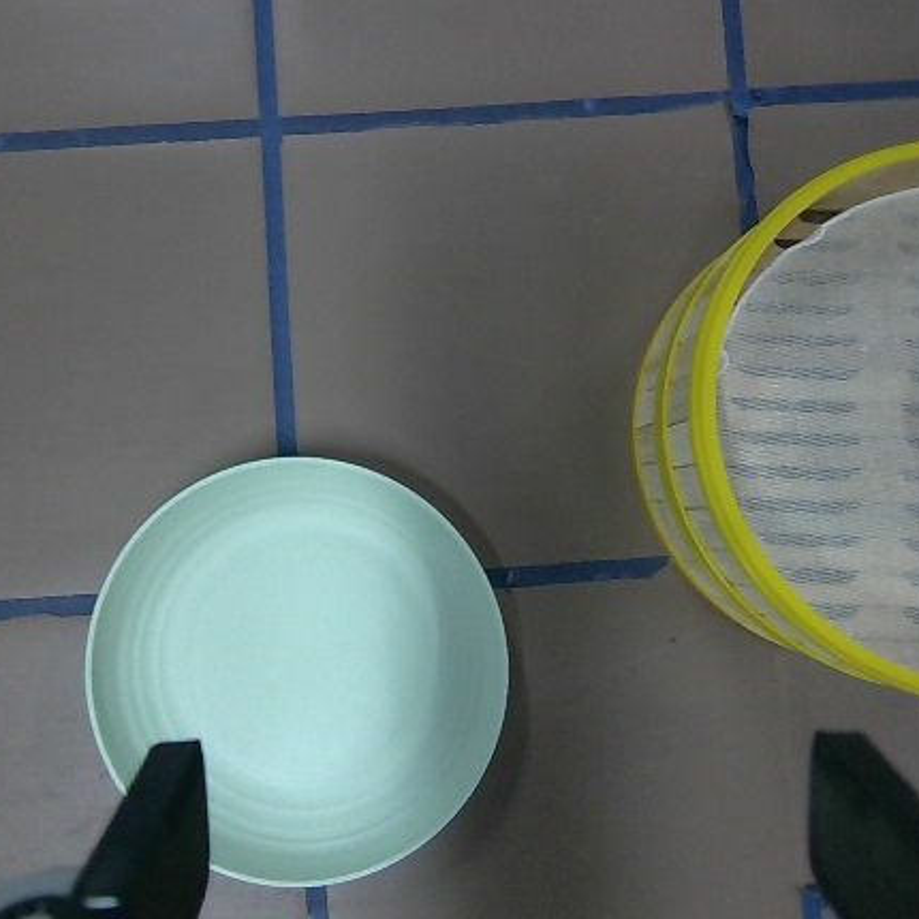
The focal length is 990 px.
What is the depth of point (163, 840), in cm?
12.5
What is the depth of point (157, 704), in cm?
48.5
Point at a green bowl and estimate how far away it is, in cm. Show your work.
Pixel: (298, 618)
Endpoints: (139, 529), (461, 806)
Size in the image = √((461 - 139)² + (806 - 529)²) = 425 px
Real size ≈ 20.1 cm
Depth = focal length × real size / size in the image = 990 × 20.1 / 425 = 46.8 cm
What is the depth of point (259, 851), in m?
0.472
